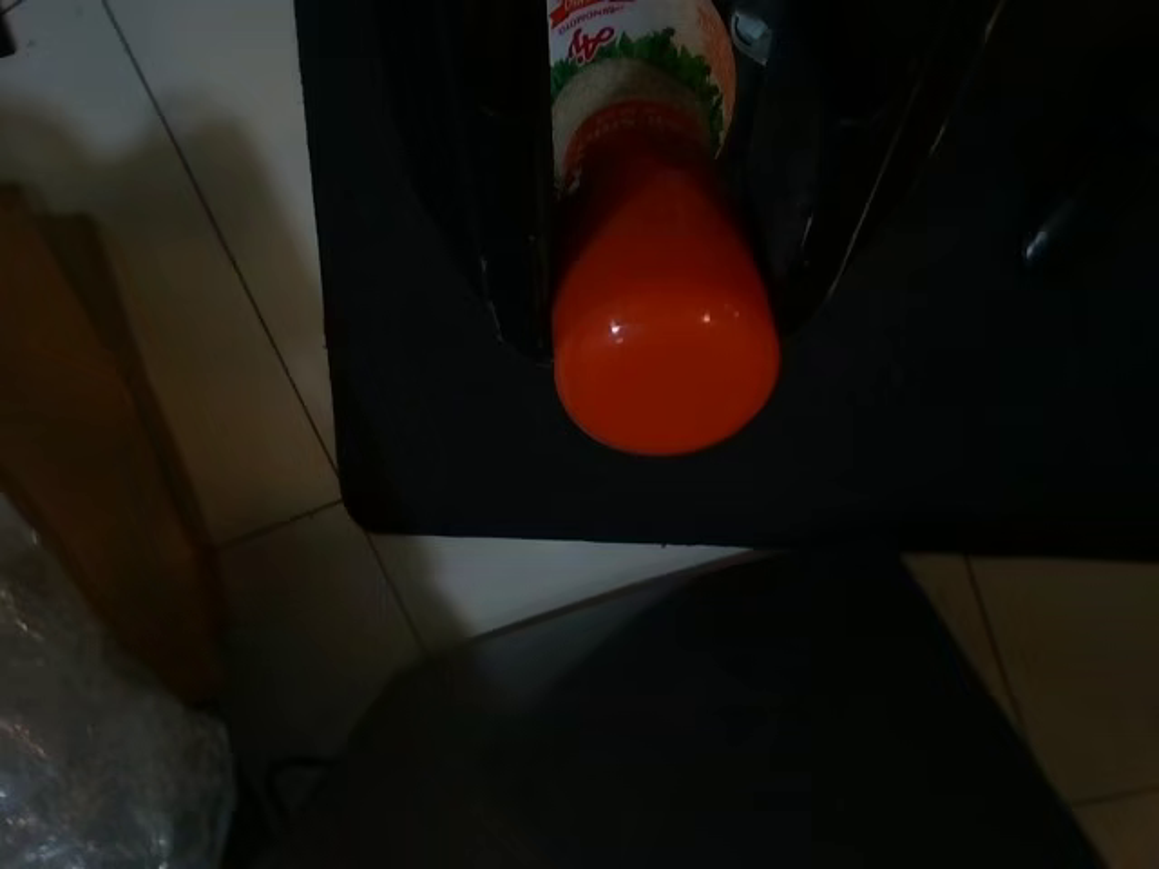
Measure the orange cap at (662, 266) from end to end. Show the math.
Actual span ≈ 3.7 cm
Edge pixels: (657, 149), (671, 453)
Apparent span = √((671 - 657)² + (453 - 149)²) = 304 px
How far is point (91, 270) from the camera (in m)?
0.733
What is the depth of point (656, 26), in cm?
10.8
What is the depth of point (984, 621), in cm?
73.9
